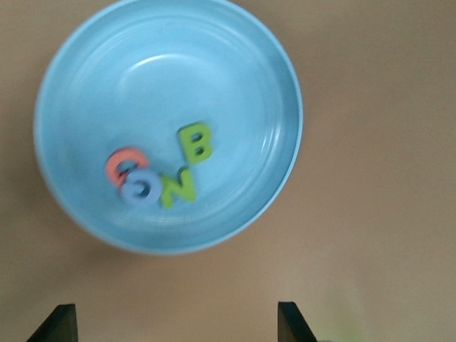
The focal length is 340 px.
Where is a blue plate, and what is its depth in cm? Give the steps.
Location: (162, 68)
Opposite edges: (34, 122), (302, 122)
Size in the image = 302 - 34 = 268 px
Actual size: about 19.4 cm
Depth = focal length * actual size / size in the image = 340 * 19.4 / 268 = 24.6 cm
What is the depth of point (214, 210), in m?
0.304
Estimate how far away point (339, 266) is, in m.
0.382
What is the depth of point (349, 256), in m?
0.379
